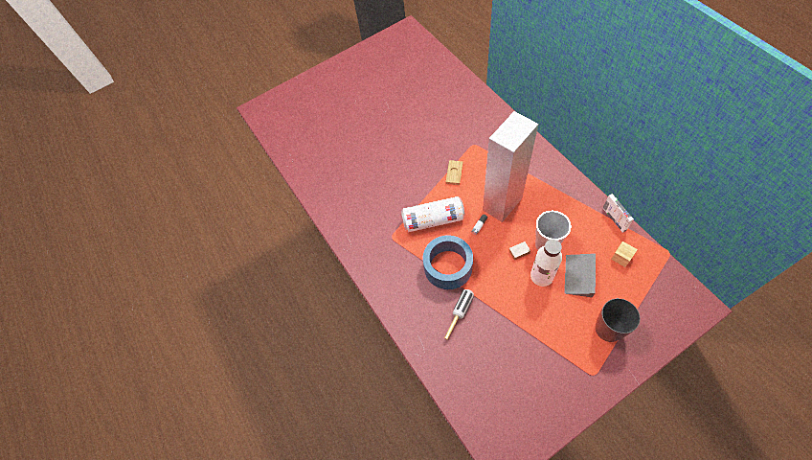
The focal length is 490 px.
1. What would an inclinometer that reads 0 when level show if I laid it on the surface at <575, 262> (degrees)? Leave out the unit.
23
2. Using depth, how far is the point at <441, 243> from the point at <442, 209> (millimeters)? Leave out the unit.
78
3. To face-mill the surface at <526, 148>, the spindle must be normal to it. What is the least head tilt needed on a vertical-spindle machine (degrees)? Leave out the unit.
90
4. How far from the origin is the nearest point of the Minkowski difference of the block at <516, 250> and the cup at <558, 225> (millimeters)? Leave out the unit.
17
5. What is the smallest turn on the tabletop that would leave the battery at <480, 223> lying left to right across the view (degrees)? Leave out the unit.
57
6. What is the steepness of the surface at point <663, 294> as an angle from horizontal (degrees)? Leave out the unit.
0
